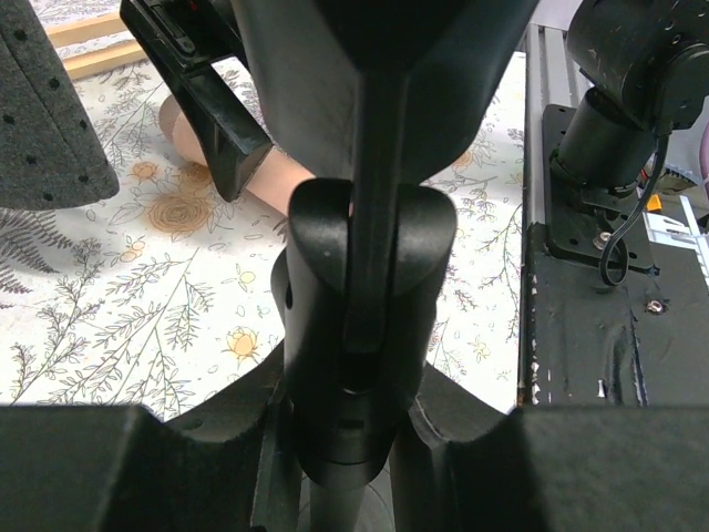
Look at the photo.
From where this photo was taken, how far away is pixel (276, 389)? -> approximately 9.2 centimetres
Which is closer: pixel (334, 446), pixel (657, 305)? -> pixel (334, 446)
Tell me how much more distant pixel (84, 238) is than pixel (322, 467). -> approximately 20.9 centimetres
